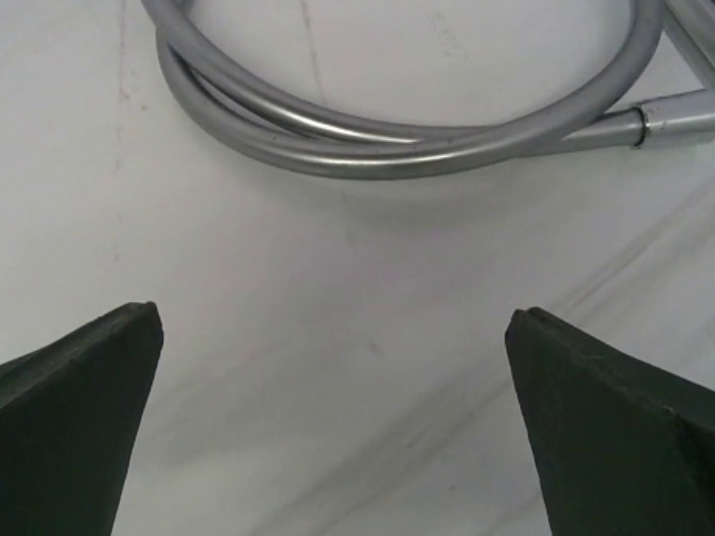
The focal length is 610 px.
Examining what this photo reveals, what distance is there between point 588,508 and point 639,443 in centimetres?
2.5

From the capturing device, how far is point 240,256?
0.233 m

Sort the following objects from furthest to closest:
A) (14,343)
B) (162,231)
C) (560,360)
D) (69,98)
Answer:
(69,98), (162,231), (14,343), (560,360)

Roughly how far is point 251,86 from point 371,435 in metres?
0.145

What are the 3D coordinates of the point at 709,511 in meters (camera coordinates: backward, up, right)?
(-0.073, -0.029, 0.041)

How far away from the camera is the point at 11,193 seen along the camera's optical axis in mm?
246

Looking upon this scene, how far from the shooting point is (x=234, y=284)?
0.746 feet

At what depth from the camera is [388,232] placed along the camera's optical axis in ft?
0.784

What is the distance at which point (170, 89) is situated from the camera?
10.53 inches

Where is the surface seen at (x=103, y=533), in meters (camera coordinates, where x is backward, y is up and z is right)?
(-0.118, -0.051, -0.049)

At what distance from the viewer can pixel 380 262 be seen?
0.233 metres

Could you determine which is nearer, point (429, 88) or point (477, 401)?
point (477, 401)

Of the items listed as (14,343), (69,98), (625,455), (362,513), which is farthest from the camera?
(69,98)

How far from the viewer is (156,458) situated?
197 millimetres

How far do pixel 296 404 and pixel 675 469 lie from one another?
142mm

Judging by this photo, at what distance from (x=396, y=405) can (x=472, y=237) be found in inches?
2.89

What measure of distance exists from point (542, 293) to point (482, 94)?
0.327 feet

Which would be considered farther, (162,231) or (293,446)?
(162,231)

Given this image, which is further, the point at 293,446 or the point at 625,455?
the point at 293,446

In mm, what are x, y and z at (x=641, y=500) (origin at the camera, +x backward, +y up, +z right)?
(-89, -33, 40)

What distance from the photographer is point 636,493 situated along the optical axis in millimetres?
90

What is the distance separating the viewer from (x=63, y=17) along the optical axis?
0.296 metres

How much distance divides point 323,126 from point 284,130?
0.058ft
